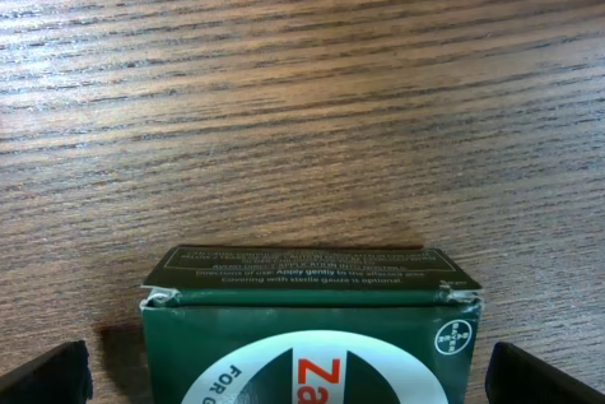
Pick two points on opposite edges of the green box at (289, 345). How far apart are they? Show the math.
Actual span: about 6.0 cm
Opposite edges: (147, 345), (473, 345)
Apparent span = 473 - 147 = 326 px
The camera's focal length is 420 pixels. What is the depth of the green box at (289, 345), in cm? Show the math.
Distance from the camera = focal length * actual span / apparent span = 420 * 6.0 / 326 = 7.7 cm
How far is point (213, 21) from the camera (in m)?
0.082
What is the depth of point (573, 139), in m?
0.093
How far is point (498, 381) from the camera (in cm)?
9.1
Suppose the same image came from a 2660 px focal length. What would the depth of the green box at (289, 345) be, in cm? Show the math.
Distance from the camera = focal length * actual span / apparent span = 2660 * 6.0 / 326 = 49.0 cm
